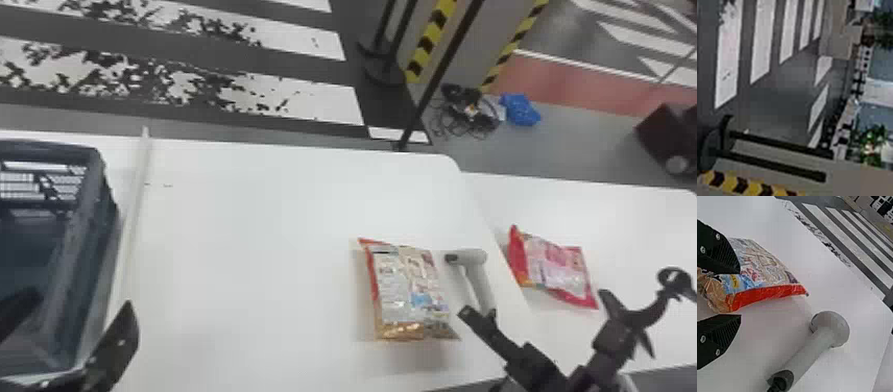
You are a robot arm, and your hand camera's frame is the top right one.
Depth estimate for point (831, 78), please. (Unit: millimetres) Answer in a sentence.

In this image, the depth of point (831, 78) is roughly 9277 millimetres.

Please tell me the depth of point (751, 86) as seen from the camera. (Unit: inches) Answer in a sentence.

Relative to the camera, point (751, 86) sits at a depth of 136.6 inches.

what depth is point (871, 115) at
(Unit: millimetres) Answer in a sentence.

The z-distance from the camera to point (871, 115) is 14993 millimetres.

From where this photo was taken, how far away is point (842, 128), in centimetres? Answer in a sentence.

Point (842, 128) has a depth from the camera of 1069.2 centimetres.

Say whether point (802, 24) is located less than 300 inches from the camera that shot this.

yes

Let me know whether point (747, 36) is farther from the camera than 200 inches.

no

